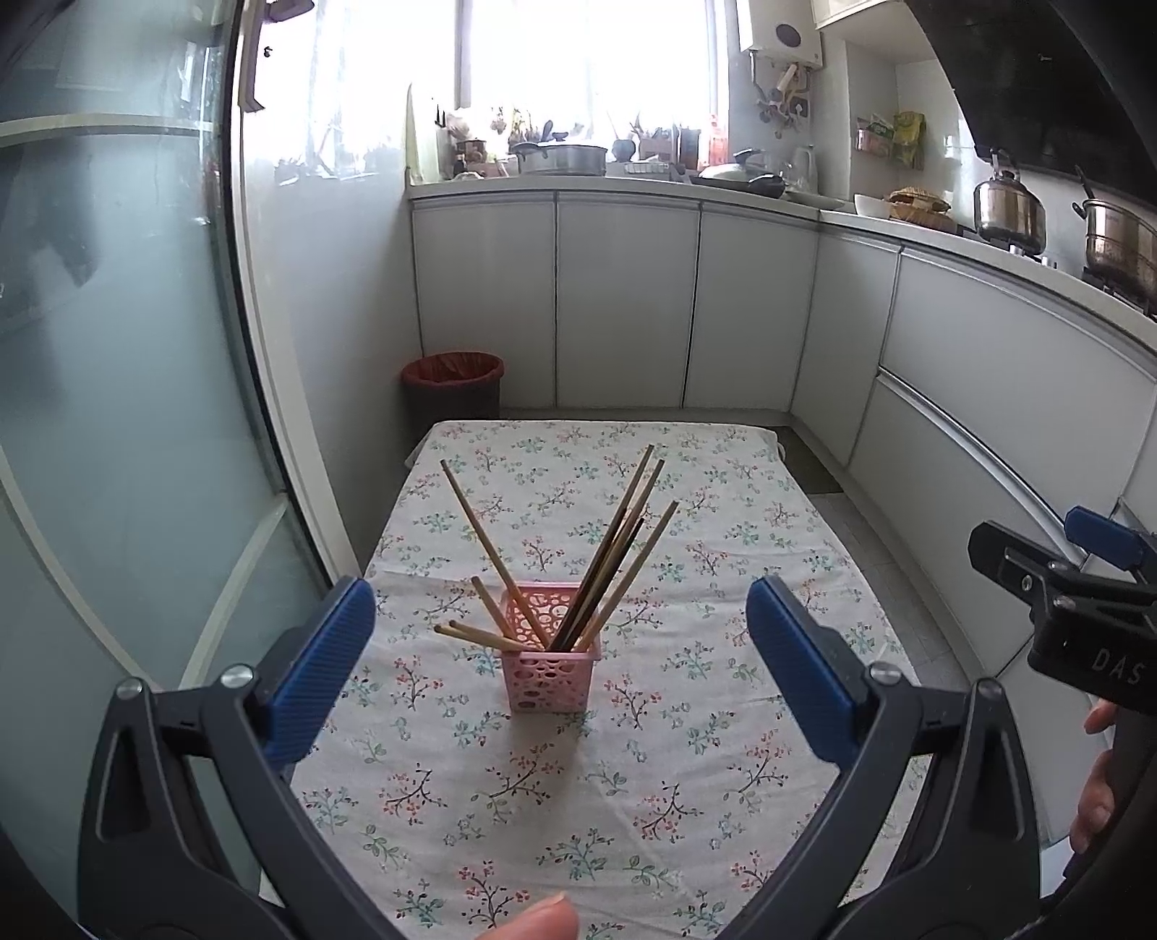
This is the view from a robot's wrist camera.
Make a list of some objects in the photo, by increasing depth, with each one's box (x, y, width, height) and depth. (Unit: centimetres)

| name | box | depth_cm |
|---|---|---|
| pink plastic basket | [501, 583, 100, 130] | 31.6 |
| wooden chopstick | [550, 459, 115, 192] | 32.0 |
| white bowl | [854, 194, 36, 25] | 83.6 |
| brown trash can | [401, 351, 104, 92] | 99.6 |
| stainless steel pot | [511, 142, 96, 34] | 101.2 |

